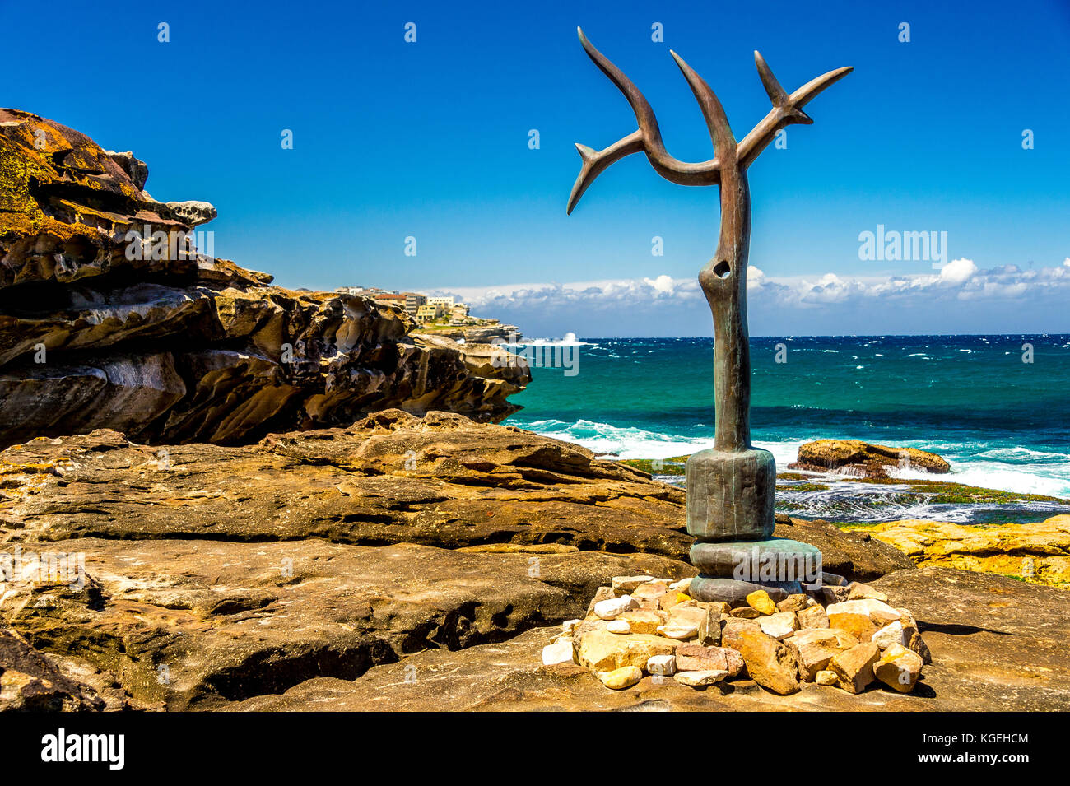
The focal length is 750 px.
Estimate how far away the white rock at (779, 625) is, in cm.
623.4
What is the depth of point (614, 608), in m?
6.785
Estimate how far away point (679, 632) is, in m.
6.109
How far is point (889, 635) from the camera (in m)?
5.863
